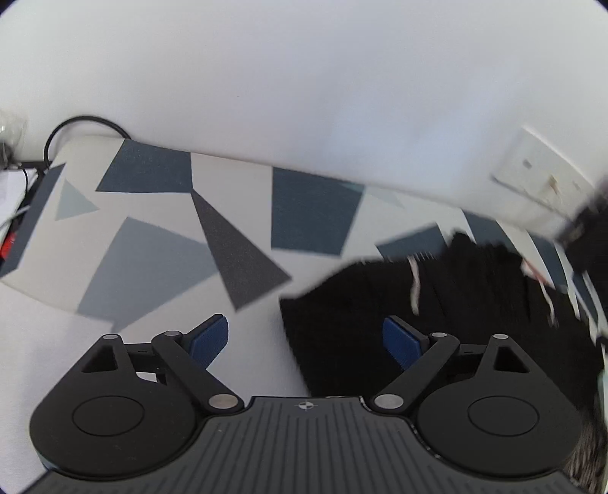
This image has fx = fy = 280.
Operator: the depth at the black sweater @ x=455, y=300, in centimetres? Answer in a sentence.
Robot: The camera is separated from the black sweater @ x=455, y=300 by 23.6 cm.
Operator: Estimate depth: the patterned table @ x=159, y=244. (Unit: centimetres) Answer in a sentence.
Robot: Seen from the camera, the patterned table @ x=159, y=244 lies at a depth of 21.4 cm.
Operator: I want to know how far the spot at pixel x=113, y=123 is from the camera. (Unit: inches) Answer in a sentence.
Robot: The depth of the spot at pixel x=113, y=123 is 9.8 in.
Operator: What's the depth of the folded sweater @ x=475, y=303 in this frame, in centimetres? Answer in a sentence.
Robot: The folded sweater @ x=475, y=303 appears at a camera distance of 24.1 cm.
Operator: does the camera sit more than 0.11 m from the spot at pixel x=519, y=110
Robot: Yes.
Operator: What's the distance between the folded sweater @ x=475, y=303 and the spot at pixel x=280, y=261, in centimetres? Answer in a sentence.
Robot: distance from the folded sweater @ x=475, y=303 to the spot at pixel x=280, y=261 is roughly 19.4 cm
